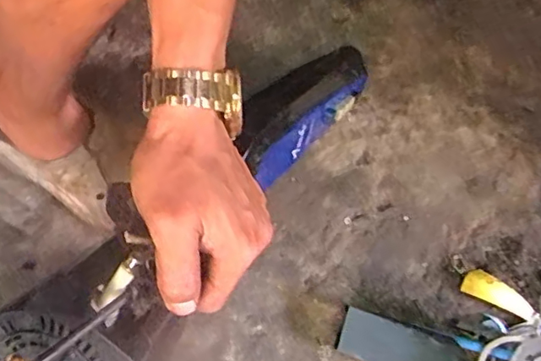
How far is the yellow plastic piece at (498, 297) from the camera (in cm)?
50.5
